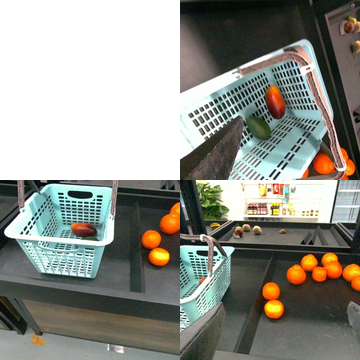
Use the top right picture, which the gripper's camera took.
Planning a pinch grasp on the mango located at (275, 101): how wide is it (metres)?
Close to 0.060m.
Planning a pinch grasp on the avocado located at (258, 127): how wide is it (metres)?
Close to 0.054m.
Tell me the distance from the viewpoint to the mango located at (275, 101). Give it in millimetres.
Its depth is about 502mm.
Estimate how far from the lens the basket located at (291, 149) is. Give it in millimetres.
That's 421mm.
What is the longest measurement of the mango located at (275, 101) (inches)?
4.5in or so.
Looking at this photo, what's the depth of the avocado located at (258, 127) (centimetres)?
The avocado located at (258, 127) sits about 45.1cm away.
